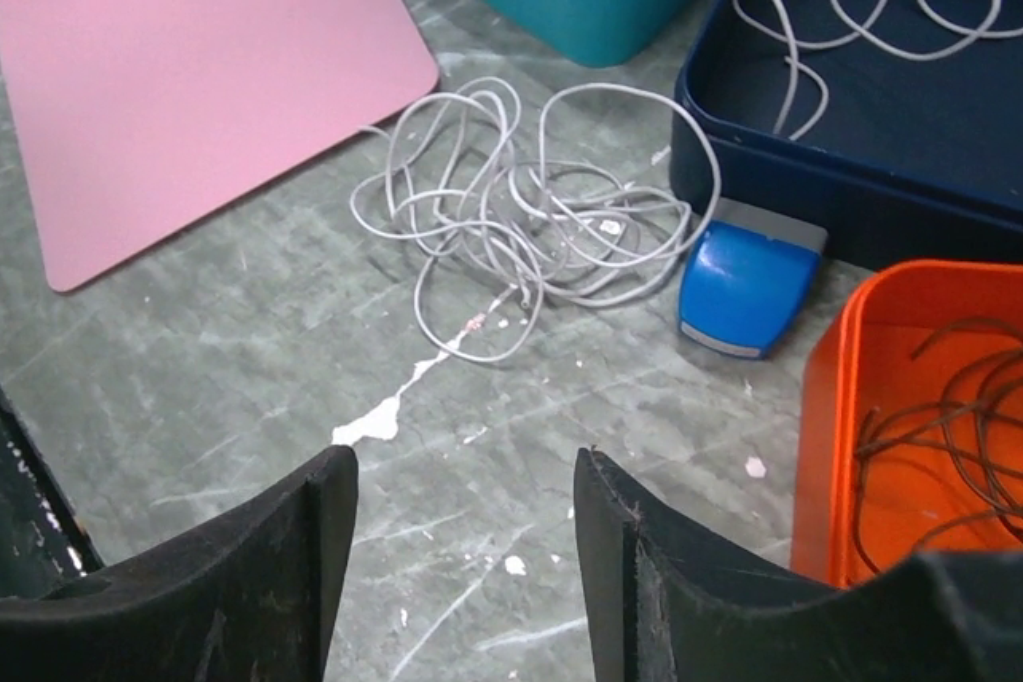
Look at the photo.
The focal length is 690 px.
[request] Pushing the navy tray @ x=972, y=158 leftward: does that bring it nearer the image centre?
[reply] yes
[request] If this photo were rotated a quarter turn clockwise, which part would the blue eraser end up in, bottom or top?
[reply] bottom
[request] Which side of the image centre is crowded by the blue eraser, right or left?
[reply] right
